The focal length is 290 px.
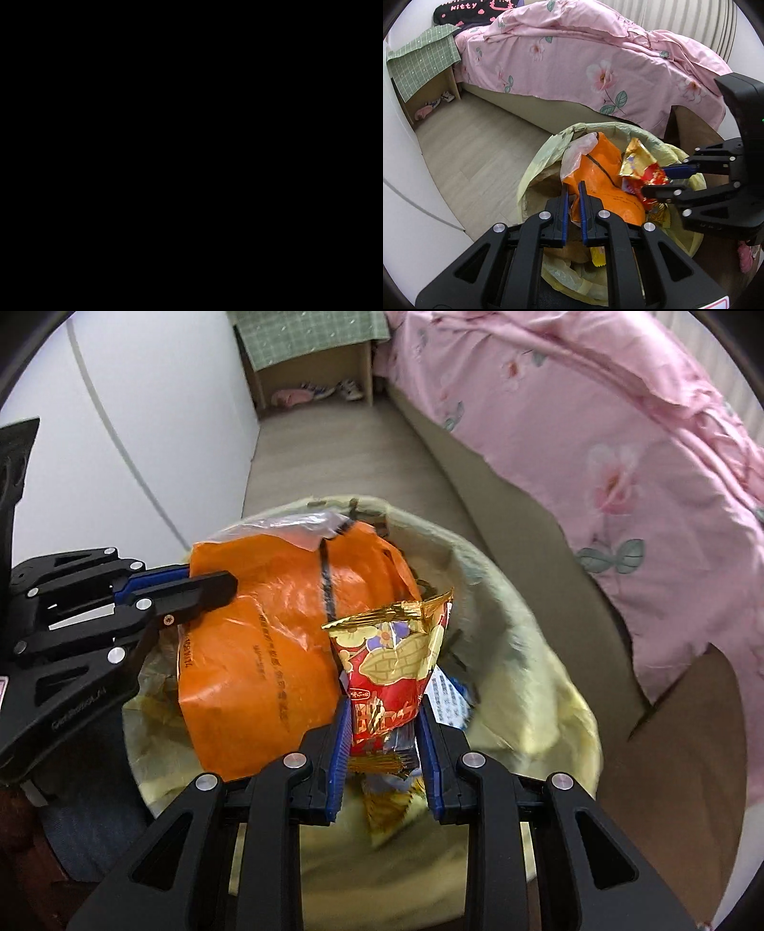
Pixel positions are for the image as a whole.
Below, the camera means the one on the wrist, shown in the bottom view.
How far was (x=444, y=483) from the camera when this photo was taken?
0.863 m

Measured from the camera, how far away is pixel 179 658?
4.31 inches

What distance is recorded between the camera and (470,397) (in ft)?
1.700

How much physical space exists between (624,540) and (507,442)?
319 mm

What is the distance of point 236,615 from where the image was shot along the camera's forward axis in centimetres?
12.5

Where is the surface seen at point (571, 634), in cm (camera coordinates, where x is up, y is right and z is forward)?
(-0.6, 32.8, 44.0)

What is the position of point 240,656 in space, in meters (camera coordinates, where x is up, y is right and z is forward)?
(-0.011, -0.061, 0.116)

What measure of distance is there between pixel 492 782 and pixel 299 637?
10.5cm

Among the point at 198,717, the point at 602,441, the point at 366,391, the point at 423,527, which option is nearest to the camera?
the point at 198,717

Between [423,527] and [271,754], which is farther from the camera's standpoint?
[423,527]

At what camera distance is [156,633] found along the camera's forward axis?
3.49 inches

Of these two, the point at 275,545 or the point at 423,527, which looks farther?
the point at 423,527

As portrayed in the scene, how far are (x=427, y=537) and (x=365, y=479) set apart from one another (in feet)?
2.881

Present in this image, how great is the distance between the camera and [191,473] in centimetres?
49.8

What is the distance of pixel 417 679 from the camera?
113mm

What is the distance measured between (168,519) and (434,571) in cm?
52.0

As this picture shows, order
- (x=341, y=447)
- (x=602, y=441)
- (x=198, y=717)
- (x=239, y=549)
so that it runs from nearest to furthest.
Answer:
(x=198, y=717) → (x=239, y=549) → (x=602, y=441) → (x=341, y=447)

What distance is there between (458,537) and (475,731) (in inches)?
4.05

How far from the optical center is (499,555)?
2.100 ft

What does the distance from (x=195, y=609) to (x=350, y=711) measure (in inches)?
3.11

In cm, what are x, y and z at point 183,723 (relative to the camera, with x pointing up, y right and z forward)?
(-5.5, -12.0, 14.2)

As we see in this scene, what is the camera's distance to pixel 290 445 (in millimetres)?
1025

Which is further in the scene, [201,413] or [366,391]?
[366,391]
